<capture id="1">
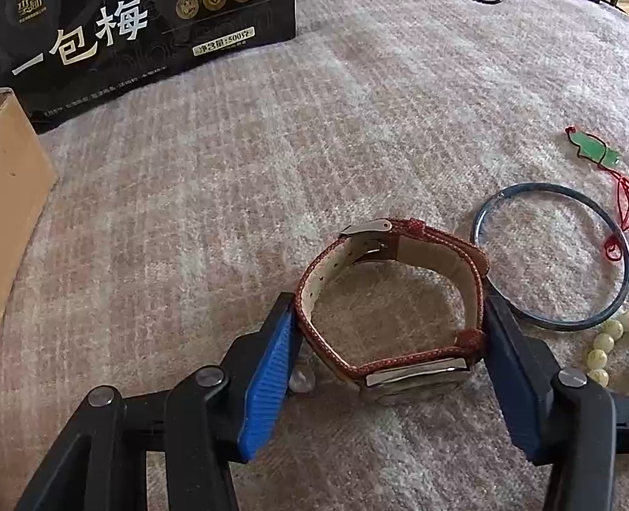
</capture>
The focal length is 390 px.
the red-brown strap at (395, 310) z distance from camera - 13.0 cm
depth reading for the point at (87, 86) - 22.4 cm
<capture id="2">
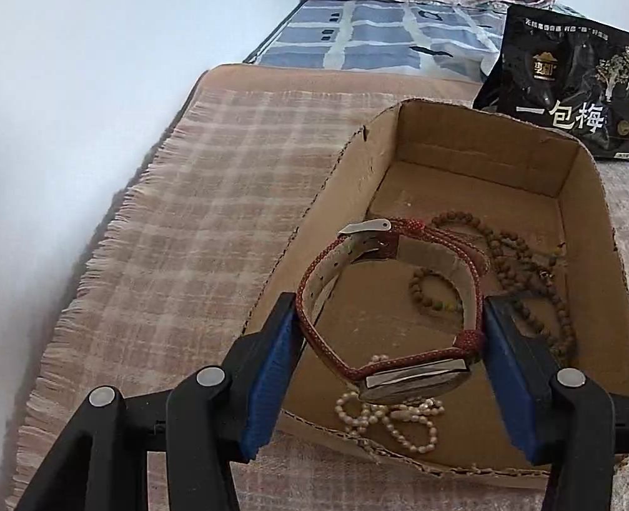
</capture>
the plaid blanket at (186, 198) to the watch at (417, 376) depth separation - 22.0 cm
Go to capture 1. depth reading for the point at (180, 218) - 16.6 cm
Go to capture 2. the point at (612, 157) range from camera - 31.7 cm
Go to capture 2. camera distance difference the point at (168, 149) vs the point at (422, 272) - 12.4 cm
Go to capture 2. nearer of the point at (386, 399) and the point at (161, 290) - the point at (386, 399)
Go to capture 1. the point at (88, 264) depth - 15.9 cm
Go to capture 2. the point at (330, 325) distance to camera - 22.6 cm
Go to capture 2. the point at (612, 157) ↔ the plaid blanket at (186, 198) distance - 43.6 cm
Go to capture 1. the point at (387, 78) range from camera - 20.9 cm
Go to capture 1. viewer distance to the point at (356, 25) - 25.5 cm
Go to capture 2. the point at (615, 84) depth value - 27.3 cm
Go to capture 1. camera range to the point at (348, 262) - 13.5 cm
